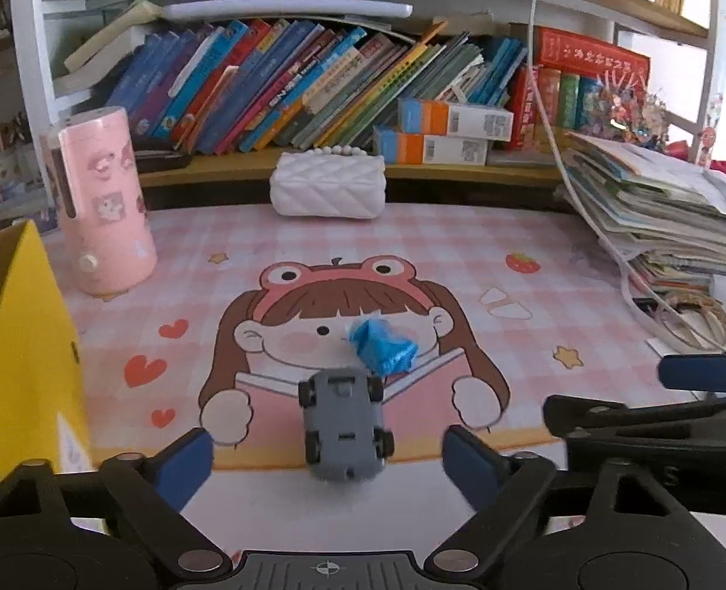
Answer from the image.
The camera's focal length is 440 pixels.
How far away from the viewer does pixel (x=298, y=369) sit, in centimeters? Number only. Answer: 29.4
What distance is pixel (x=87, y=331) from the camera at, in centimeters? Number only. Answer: 31.3
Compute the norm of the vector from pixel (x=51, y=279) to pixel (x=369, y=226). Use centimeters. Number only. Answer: 32.6
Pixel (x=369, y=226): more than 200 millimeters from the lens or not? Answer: yep
